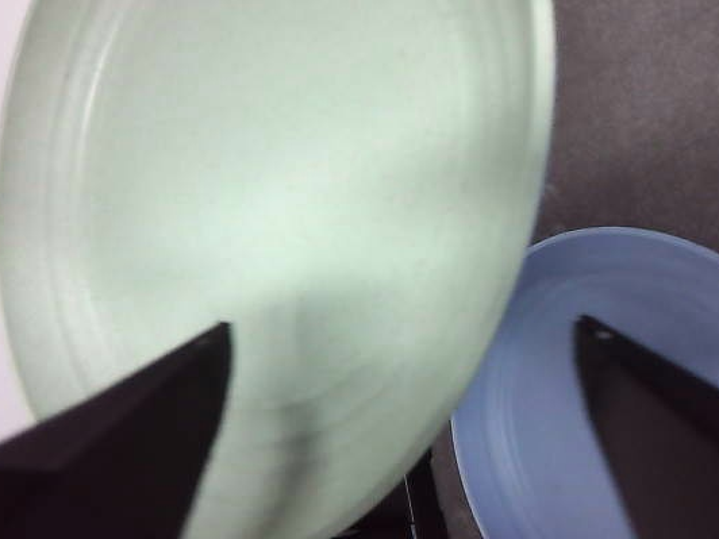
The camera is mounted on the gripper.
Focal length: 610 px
State the distance between the gripper fingertips and the plate @ x=277, y=119.
A) 7.0 cm
B) 4.3 cm
C) 11.5 cm
D) 2.6 cm
A) 7.0 cm

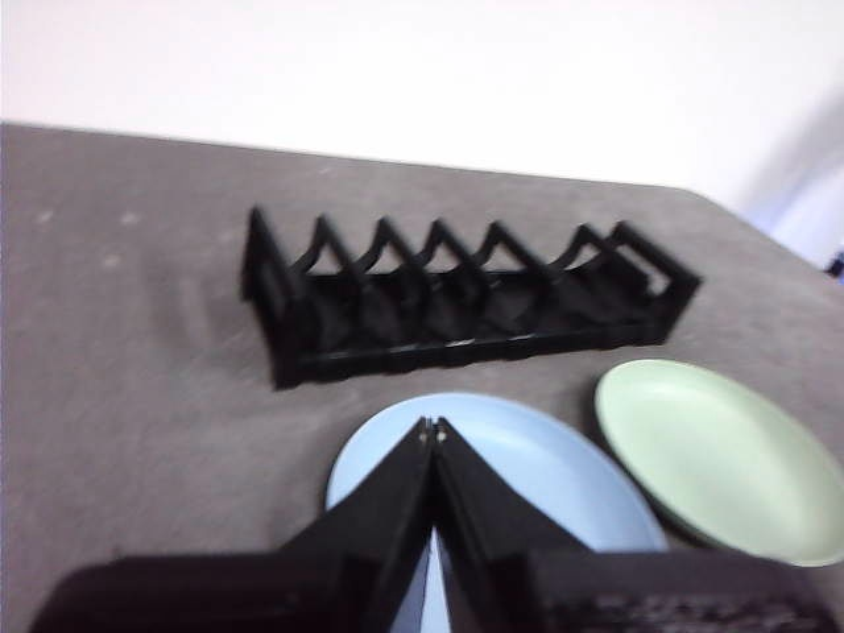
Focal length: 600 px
State the distance between the gripper fingertips and the green plate @ x=731, y=467.
A) 41.8 cm
B) 12.4 cm
C) 6.8 cm
D) 22.8 cm
A) 41.8 cm

